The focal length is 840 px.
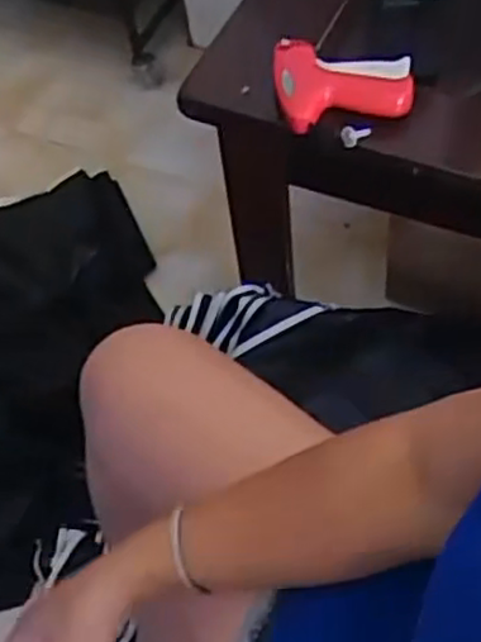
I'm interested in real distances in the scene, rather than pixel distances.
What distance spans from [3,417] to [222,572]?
0.570 meters

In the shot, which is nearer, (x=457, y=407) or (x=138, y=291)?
(x=457, y=407)

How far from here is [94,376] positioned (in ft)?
2.181

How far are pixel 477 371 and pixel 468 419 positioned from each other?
516 millimetres

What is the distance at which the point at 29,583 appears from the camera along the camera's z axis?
1.005m

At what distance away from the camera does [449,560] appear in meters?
0.331

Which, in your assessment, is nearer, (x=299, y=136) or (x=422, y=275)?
(x=299, y=136)

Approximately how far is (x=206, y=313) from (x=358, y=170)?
0.317 m

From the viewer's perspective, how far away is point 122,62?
1486 millimetres

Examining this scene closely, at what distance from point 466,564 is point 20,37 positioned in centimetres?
153.4

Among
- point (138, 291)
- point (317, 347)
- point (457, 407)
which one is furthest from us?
point (138, 291)

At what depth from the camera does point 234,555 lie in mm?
502

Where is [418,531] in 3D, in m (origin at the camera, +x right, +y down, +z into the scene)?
(0.099, 0.117, 0.452)

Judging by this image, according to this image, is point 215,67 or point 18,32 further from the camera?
point 18,32

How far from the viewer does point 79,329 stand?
3.685ft

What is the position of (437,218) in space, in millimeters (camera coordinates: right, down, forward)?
(188, -97, 792)

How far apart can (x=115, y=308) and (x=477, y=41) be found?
59.1 cm

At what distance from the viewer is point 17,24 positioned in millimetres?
1666

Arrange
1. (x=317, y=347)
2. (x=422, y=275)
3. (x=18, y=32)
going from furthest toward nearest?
(x=18, y=32) → (x=422, y=275) → (x=317, y=347)

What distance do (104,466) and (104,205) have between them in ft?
2.379

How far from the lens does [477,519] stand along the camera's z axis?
13.17 inches

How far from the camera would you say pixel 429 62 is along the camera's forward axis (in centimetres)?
83.2

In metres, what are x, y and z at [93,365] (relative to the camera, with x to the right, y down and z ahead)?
(-0.114, 0.036, 0.668)
